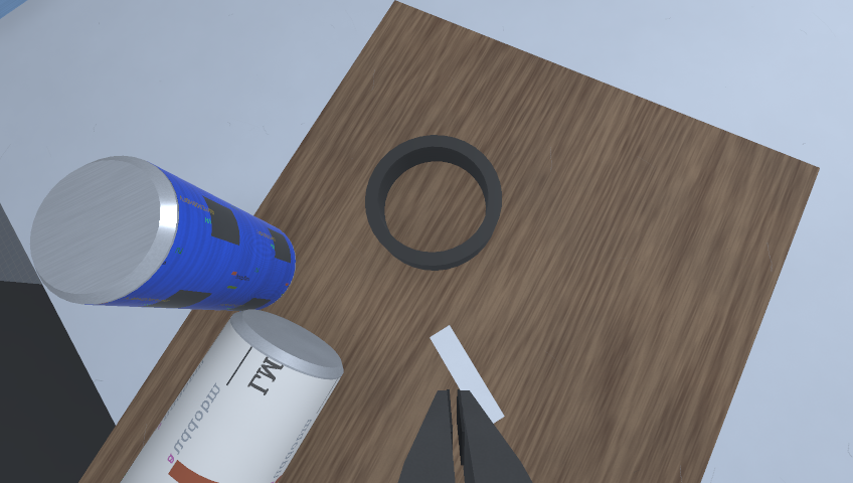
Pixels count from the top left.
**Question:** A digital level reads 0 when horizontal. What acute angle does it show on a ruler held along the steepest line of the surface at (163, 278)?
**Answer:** 90 degrees

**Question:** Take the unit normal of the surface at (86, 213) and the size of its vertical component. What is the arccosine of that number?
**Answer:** 0 degrees

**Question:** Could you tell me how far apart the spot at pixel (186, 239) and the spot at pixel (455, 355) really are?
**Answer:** 16.8 centimeters

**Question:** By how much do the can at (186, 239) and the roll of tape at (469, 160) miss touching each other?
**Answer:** 6.2 centimeters

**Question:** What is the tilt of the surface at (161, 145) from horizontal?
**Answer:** 0 degrees

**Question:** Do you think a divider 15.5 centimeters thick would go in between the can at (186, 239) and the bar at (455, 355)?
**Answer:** no

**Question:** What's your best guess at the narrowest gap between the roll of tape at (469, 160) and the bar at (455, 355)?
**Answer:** 3.9 centimeters

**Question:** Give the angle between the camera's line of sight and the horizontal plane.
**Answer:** 77 degrees

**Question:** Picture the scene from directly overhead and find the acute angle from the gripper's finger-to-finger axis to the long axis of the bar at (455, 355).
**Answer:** 59 degrees

